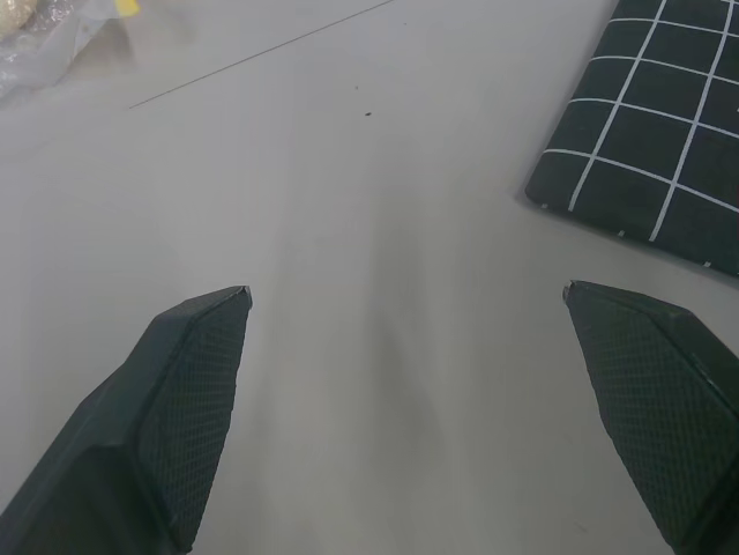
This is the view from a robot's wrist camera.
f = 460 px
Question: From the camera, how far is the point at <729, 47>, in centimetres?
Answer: 23

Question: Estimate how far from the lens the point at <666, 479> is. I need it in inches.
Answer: 3

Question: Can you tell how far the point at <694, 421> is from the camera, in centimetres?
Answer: 6

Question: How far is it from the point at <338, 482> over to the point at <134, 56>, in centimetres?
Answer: 29

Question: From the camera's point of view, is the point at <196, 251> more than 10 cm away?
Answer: yes

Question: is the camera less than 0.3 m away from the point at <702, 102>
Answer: yes

